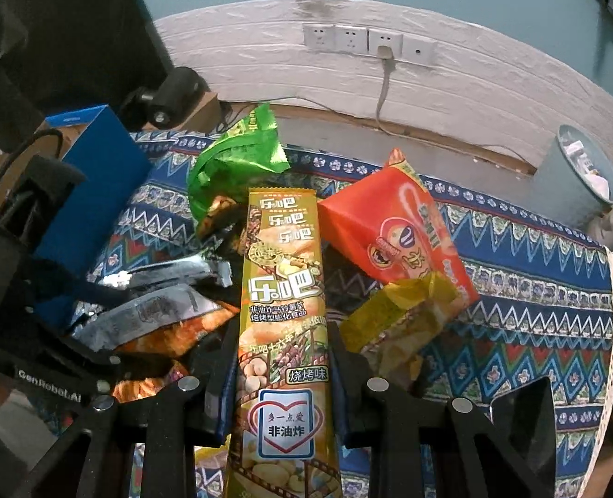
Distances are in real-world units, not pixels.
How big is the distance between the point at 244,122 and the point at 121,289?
0.181 metres

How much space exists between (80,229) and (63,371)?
8.53 inches

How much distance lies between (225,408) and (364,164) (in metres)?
0.255

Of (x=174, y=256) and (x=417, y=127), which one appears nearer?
(x=174, y=256)

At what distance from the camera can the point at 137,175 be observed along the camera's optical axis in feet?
1.001

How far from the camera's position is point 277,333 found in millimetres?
103

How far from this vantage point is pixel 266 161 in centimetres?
20.8

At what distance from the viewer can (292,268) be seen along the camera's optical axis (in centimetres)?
12.3

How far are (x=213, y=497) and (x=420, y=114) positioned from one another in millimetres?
917

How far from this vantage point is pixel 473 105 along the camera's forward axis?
2.036 ft

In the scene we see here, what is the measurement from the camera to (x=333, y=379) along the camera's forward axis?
0.291ft

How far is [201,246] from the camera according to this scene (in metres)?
0.272

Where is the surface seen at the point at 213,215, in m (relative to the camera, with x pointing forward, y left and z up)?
(0.254, 0.086, 0.032)

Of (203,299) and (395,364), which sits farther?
(203,299)

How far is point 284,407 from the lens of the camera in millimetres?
86

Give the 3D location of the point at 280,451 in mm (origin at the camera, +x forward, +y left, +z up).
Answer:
(76, 7, -66)

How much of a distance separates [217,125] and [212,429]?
1.011 m

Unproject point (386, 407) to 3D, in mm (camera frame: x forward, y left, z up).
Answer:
(68, -23, -43)

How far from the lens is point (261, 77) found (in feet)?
2.568

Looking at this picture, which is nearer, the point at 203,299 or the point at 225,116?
the point at 203,299

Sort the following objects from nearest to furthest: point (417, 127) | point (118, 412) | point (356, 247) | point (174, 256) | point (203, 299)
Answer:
1. point (118, 412)
2. point (203, 299)
3. point (356, 247)
4. point (174, 256)
5. point (417, 127)

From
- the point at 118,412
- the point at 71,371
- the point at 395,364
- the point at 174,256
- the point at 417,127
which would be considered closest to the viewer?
the point at 118,412

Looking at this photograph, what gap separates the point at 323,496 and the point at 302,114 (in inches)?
37.65
